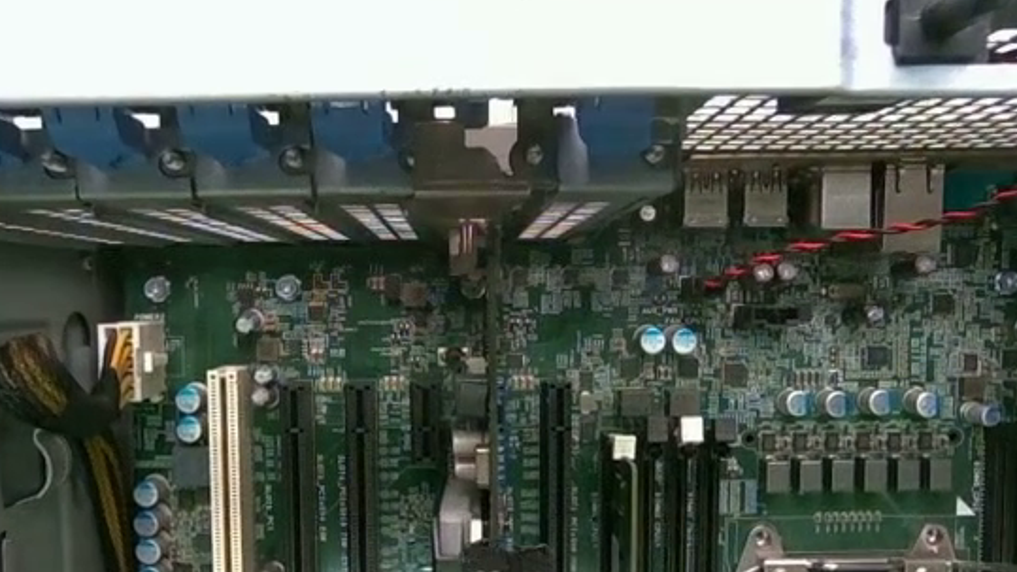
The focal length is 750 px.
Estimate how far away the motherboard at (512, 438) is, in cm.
24.1
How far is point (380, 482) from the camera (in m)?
0.236
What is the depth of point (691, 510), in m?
0.236
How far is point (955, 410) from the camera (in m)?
0.236
